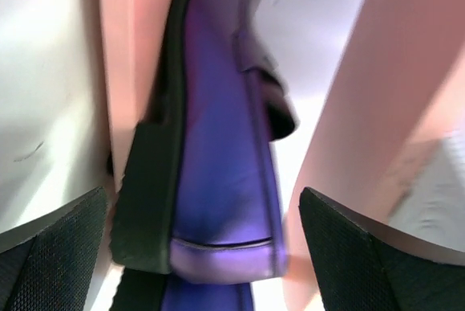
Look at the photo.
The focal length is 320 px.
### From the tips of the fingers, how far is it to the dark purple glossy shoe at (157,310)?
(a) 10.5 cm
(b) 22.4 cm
a

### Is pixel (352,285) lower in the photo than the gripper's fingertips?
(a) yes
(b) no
a

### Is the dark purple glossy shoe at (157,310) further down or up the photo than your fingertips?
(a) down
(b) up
a

